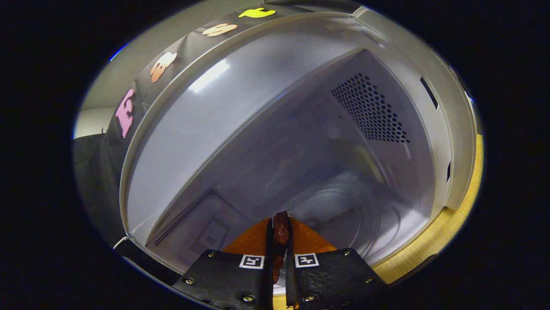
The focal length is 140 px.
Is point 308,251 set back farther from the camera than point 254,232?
No

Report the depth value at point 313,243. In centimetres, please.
Approx. 8.1 centimetres

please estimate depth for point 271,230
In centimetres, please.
Approx. 10.4 centimetres

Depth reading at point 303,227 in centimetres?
Approx. 10.7 centimetres

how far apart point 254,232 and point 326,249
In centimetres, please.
Approx. 5.9 centimetres

